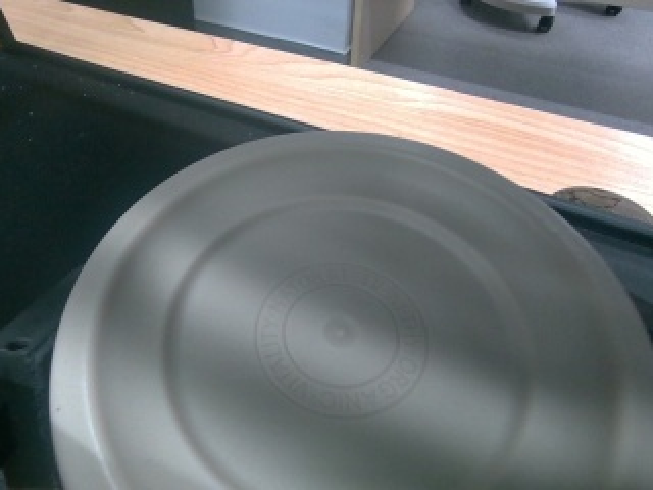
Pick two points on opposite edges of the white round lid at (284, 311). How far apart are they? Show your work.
Real size ~ 8.5 cm
Edges: (66, 311), (635, 311)
Size in pixels = 635 - 66 = 569 px
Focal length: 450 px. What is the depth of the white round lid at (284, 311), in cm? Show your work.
Distance = focal length * real size / size in pixels = 450 * 8.5 / 569 = 6.7 cm
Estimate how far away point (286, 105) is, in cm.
28.0
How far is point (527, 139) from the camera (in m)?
0.252
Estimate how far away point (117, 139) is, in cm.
23.3
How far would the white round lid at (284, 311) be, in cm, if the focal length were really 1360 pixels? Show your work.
Distance = focal length * real size / size in pixels = 1360 * 8.5 / 569 = 20.3 cm
